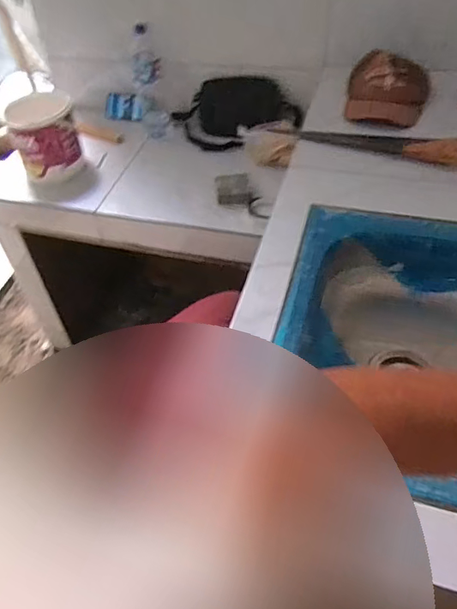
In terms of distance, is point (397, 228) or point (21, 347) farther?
point (21, 347)

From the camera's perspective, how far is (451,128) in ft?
3.59

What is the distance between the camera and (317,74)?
1.40 meters

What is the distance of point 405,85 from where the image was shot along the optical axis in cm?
111.9

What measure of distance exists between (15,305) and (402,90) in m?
1.67

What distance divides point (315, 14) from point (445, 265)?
84.9 cm

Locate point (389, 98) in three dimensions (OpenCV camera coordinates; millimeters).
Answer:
(363, -466, 1117)

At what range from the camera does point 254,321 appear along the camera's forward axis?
75.4 cm

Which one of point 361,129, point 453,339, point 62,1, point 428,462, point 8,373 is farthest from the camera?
point 8,373

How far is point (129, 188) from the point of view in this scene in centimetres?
138.1

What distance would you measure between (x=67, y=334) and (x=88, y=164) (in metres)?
0.64

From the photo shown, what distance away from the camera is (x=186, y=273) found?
2.00 meters

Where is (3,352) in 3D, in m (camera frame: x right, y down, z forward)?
(-0.908, 0.190, 1.991)

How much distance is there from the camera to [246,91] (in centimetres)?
149.9

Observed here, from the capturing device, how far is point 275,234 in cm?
87.8

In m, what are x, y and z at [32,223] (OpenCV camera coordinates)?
(-0.582, -0.243, 1.444)

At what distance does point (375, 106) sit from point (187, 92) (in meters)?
0.66

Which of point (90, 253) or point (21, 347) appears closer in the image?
point (90, 253)

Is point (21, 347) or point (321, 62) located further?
point (21, 347)

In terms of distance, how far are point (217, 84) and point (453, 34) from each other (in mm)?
656

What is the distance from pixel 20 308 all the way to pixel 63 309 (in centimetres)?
45.2

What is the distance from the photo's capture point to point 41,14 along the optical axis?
58.87 inches

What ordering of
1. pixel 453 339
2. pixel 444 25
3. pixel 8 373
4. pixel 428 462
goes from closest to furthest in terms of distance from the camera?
1. pixel 428 462
2. pixel 453 339
3. pixel 444 25
4. pixel 8 373
